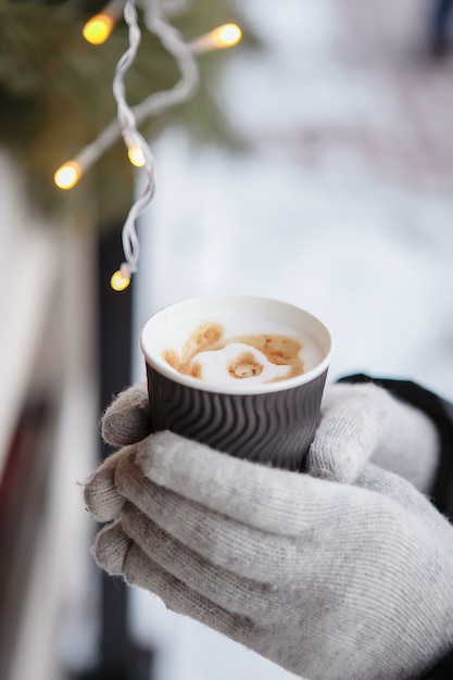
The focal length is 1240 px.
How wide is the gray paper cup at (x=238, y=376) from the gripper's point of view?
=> Around 83 mm.
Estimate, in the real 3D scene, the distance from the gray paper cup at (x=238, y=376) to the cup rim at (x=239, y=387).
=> Around 36 mm.
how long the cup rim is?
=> Around 77 mm.
